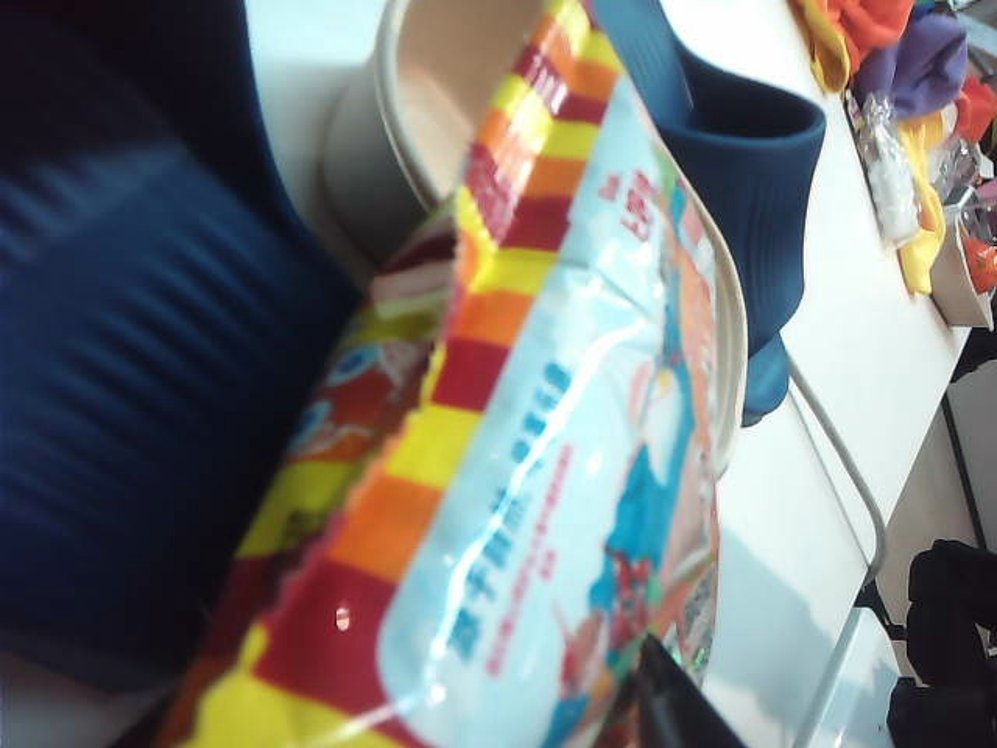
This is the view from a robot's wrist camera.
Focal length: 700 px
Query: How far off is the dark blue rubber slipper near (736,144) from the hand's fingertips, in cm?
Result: About 23 centimetres from the dark blue rubber slipper near (736,144).
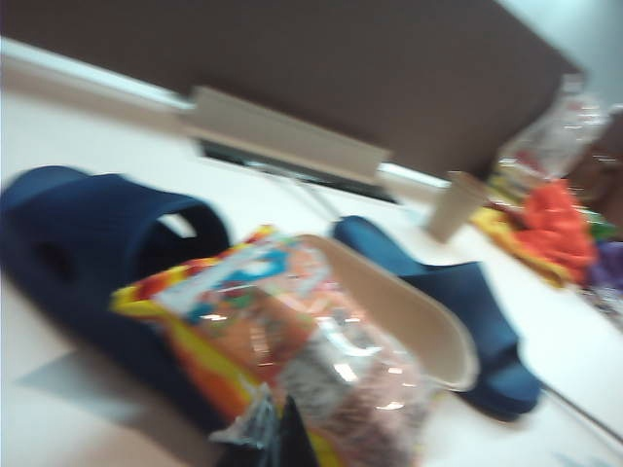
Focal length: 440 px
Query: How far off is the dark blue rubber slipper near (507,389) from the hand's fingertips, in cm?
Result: About 37 centimetres from the dark blue rubber slipper near (507,389).
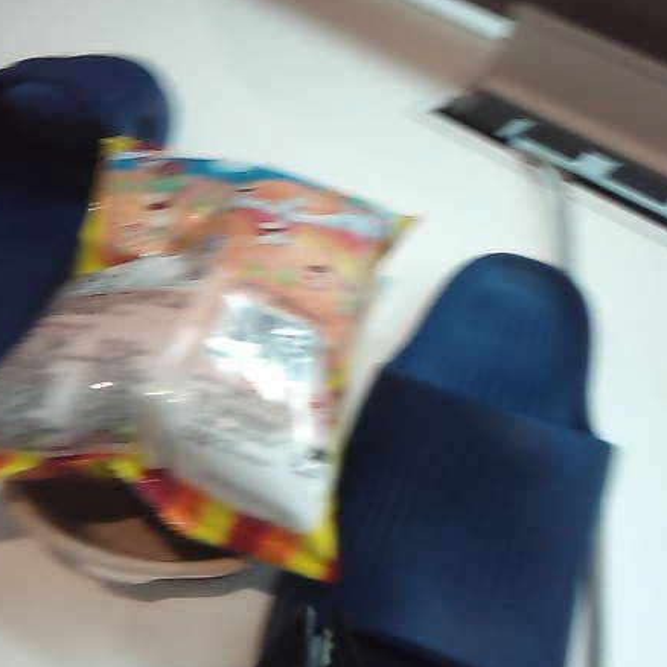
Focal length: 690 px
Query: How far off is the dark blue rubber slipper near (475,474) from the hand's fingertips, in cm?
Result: About 15 centimetres from the dark blue rubber slipper near (475,474).
